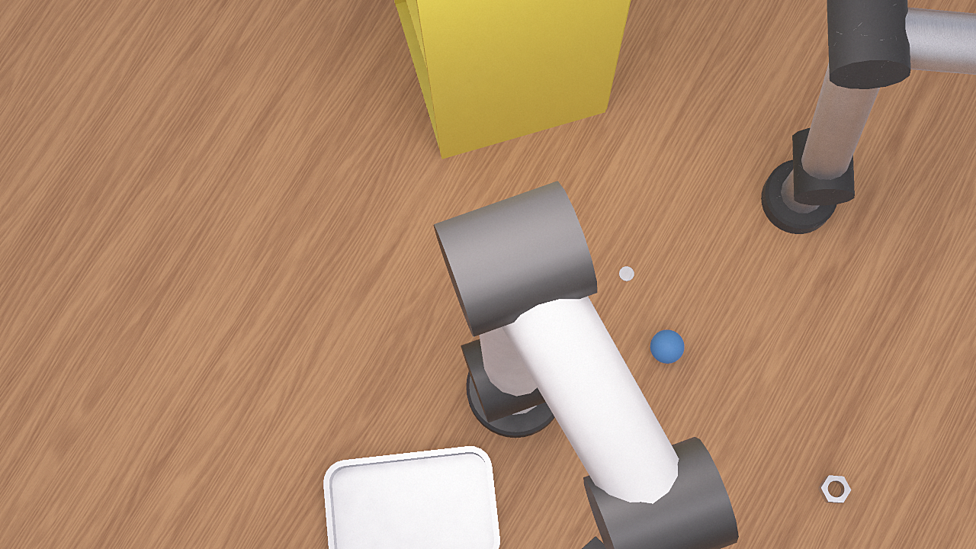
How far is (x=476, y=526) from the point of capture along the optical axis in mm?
1611

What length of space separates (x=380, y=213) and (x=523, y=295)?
755 millimetres

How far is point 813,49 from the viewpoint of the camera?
1.747 meters

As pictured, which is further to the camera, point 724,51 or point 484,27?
point 724,51

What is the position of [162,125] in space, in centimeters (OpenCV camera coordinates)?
(-43.4, -19.9, 173.5)

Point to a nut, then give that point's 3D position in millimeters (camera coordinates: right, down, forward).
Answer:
(843,487), at (439, 263, 1605)

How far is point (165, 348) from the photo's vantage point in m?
1.669

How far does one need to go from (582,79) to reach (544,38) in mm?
171

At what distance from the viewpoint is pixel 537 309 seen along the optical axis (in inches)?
38.92

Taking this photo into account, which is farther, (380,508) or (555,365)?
(380,508)

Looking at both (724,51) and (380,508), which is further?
(724,51)

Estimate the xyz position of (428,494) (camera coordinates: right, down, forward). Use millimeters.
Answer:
(-75, 274, 1621)

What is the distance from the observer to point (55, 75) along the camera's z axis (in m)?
1.753

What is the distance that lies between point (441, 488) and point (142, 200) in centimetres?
54.7

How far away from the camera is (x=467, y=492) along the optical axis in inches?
63.81

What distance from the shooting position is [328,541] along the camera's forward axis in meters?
1.583

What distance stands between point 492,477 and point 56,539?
549 mm

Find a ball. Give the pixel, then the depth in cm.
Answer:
(667,346), 161.8 cm

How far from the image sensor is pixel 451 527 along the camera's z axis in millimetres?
1612
